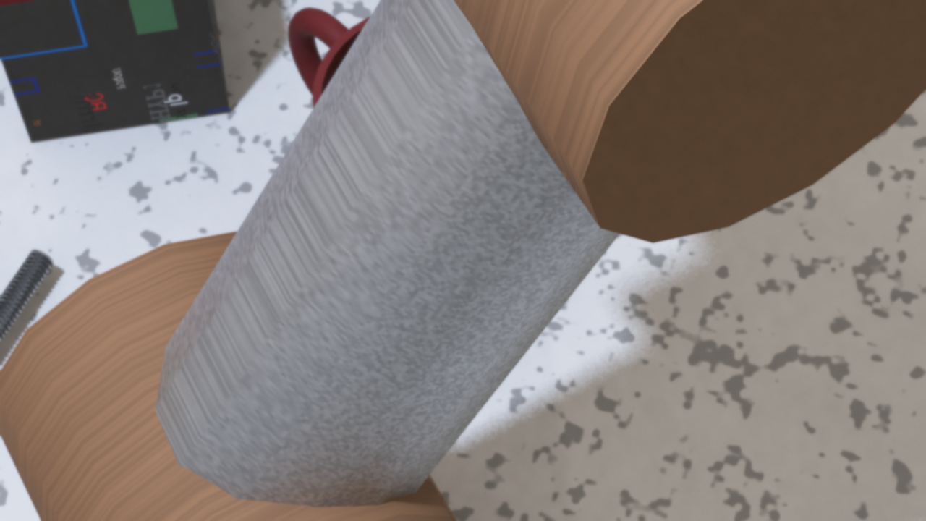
Say which is more distant from the camera: point column 67, row 434 or point column 316, row 98.
A. point column 316, row 98
B. point column 67, row 434
Answer:
A.
How far away does point column 417, row 338 sit from the point where this was shot?
A. 438 millimetres
B. 266 millimetres
C. 162 millimetres
D. 721 millimetres
Answer:
A.
Calculate the distance from point column 281, row 459 to point column 550, row 503.
A. 228 millimetres
B. 157 millimetres
Answer:
A.
Depth of point column 550, row 503 from the viewer?
A. 1293 millimetres
B. 679 millimetres
Answer:
B.
Has point column 142, row 103 got more than 360 millimetres of space between it and the camera?
A. No
B. Yes
Answer:
B.
Distance, point column 205, row 500 to point column 142, row 103?
A. 304 millimetres
B. 615 millimetres
C. 1242 millimetres
Answer:
A.
